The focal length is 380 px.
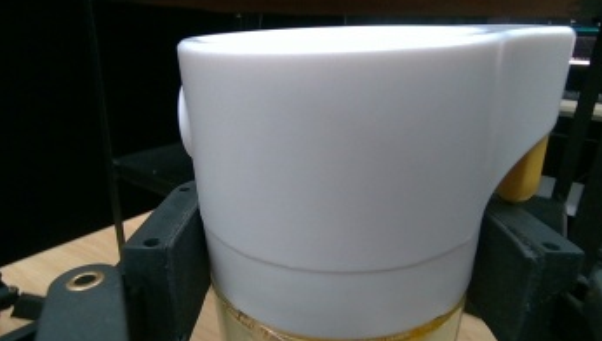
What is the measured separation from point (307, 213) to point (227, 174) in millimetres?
15

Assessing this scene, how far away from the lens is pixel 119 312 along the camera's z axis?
0.186 ft

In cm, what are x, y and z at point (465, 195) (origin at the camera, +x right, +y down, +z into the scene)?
(2.8, 0.4, 6.3)

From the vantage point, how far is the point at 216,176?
6.6cm

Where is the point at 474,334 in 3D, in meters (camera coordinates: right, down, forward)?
(0.177, 0.169, 0.384)

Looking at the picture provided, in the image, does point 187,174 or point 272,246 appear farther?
point 187,174

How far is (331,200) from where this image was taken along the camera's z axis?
5.7 centimetres

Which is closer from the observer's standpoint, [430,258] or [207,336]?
[430,258]

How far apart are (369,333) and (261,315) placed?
0.065ft

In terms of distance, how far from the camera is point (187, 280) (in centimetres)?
7.4

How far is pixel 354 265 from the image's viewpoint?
6.1 centimetres

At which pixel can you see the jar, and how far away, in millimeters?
(348, 169), 55 millimeters

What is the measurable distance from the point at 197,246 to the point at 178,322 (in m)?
0.02

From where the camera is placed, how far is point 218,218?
70 mm

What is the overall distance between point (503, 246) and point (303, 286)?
4.0 cm

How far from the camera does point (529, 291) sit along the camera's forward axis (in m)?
0.07

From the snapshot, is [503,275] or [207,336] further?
[207,336]

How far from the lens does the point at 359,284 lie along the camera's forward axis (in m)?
0.06
